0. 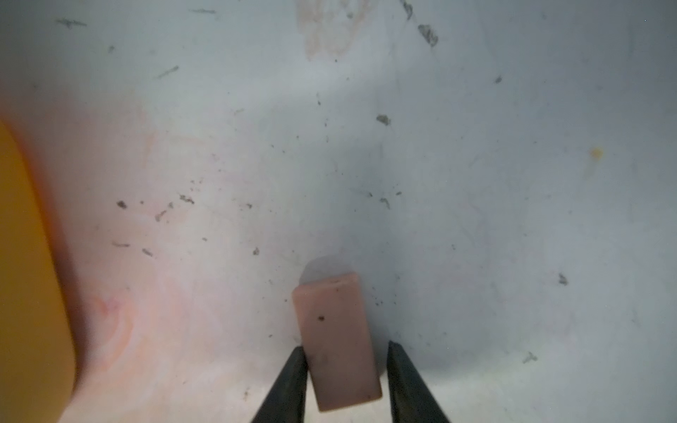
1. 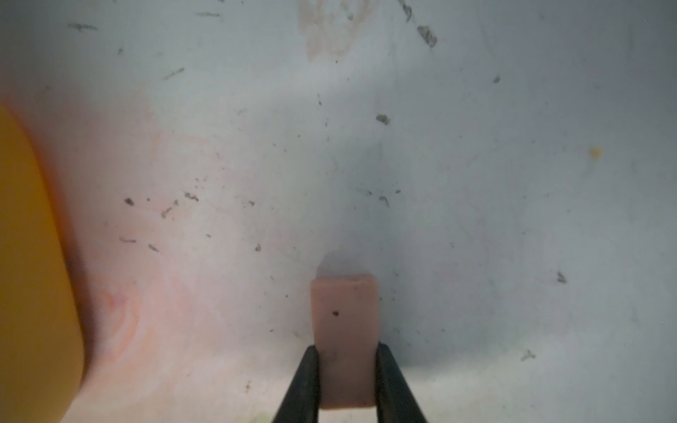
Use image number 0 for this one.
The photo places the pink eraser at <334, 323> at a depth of 3.5 inches.
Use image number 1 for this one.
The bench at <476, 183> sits 3.7 inches from the camera.
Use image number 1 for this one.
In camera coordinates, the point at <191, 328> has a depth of 4.0 inches.
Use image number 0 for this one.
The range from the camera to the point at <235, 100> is 3.6 inches.
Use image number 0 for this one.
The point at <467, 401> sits 3.9 inches from the camera.
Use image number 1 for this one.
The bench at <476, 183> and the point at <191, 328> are 5.1 inches apart.
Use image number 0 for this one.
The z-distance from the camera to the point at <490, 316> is 3.8 inches.
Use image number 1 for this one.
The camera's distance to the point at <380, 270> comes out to 3.8 inches.
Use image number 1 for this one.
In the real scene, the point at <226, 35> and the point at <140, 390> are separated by 5.7 inches, point to point.
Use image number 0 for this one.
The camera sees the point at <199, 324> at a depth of 3.9 inches.
